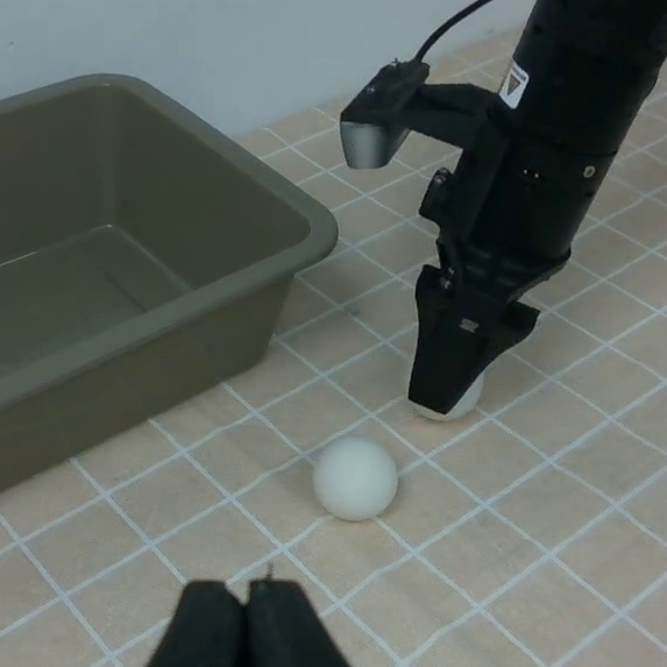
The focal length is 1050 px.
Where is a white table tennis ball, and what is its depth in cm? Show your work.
Location: (352, 467)
Endpoints: (313, 478), (397, 478)
Apparent span = 397 − 313 = 84 px
Physical span ≈ 4.0 cm
Depth = focal length × physical span / apparent span = 1050 × 4.0 / 84 = 50.0 cm
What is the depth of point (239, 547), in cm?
50.2
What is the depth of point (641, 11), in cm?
38.9
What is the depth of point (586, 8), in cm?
39.4
